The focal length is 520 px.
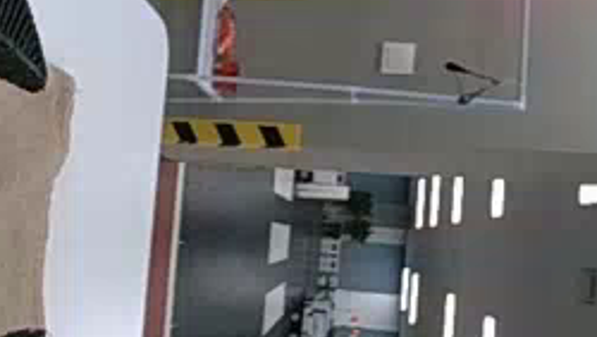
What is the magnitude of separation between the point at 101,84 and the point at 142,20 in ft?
0.365

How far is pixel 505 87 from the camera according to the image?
6.745ft

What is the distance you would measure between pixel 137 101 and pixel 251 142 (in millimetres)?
1622

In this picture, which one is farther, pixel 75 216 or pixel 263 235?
pixel 263 235

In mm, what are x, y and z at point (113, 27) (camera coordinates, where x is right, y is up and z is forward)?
(-174, 132, 480)

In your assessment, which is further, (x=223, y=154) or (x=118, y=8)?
(x=223, y=154)

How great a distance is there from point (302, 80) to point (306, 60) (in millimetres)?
81

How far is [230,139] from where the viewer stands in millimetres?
2173

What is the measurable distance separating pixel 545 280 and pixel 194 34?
386.4 centimetres

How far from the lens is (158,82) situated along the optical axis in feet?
1.953

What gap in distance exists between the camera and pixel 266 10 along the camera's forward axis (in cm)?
220.2

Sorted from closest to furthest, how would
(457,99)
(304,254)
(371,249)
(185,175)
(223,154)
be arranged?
(457,99) → (223,154) → (185,175) → (304,254) → (371,249)

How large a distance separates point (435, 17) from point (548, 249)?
10.790 feet

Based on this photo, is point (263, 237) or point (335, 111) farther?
point (263, 237)

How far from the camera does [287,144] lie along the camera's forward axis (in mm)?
2138

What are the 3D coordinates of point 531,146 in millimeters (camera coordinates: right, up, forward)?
(855, 75, 2016)

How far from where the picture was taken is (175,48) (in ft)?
7.223

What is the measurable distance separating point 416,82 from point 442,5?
317mm

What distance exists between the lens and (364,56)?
2.131m

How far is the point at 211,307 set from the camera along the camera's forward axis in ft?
13.040

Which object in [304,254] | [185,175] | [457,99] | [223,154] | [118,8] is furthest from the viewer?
[304,254]

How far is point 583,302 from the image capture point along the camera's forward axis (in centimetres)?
371.6

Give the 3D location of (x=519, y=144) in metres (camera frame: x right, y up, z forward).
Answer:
(0.815, 0.085, 2.024)
